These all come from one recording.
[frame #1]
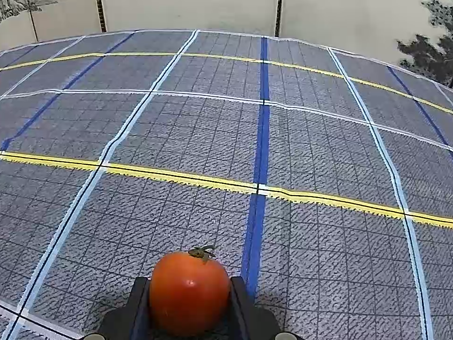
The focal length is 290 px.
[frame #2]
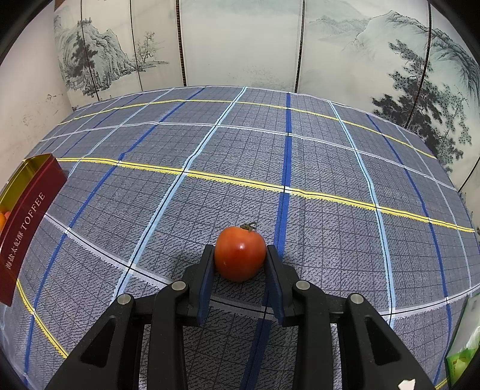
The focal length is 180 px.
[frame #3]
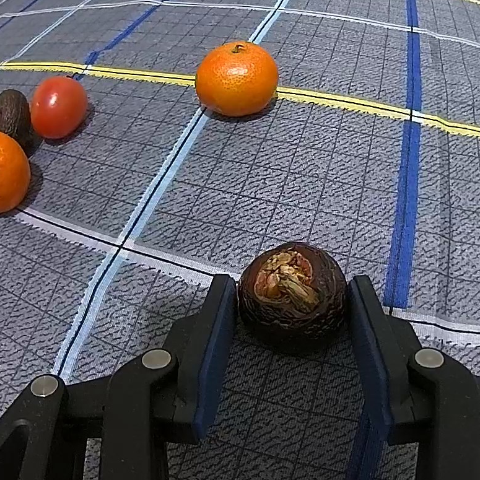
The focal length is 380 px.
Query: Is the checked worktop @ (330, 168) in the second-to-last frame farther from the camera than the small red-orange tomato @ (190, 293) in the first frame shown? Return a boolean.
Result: true
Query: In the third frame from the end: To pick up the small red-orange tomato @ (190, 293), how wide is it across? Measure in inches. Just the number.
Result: 1.2
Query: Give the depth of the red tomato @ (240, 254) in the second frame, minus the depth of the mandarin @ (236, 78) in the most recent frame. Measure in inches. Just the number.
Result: -2.6
